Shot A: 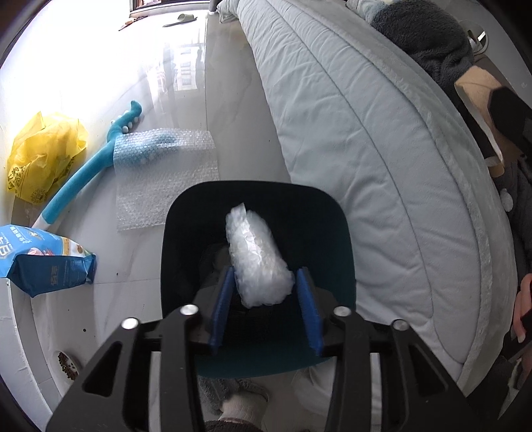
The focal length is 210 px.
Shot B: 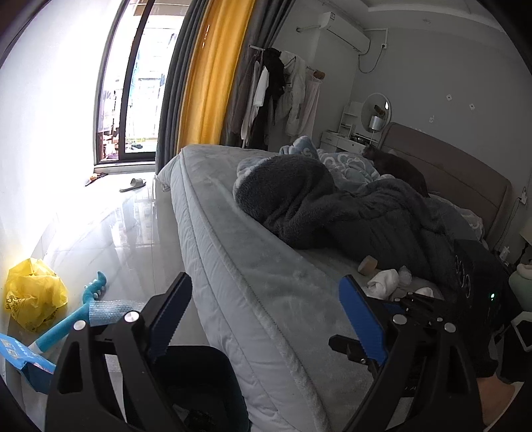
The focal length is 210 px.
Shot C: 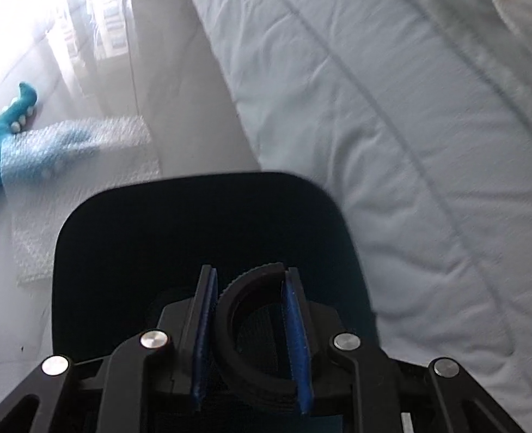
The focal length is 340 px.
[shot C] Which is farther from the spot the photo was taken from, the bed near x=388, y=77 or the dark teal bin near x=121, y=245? The dark teal bin sits farther back.
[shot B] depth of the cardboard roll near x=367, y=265 The camera is 37.5cm from the cardboard roll near x=367, y=265.
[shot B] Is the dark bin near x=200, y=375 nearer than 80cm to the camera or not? yep
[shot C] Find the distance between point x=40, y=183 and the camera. Somewhere near 49.6cm.
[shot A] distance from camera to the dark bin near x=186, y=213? That's 21.4cm.
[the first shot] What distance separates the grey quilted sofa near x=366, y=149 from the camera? About 19.5cm.
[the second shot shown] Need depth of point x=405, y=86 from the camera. 156.3cm.
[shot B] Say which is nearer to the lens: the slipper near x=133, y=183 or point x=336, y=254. It's point x=336, y=254.
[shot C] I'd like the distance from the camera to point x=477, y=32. Approximately 13.8cm.
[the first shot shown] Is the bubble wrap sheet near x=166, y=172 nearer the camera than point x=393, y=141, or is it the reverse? point x=393, y=141
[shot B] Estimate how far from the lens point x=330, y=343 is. 14.9cm or so.
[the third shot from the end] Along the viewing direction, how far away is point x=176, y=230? It's 20.6cm away.
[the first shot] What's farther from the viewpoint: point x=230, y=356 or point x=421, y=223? I'd go with point x=230, y=356.
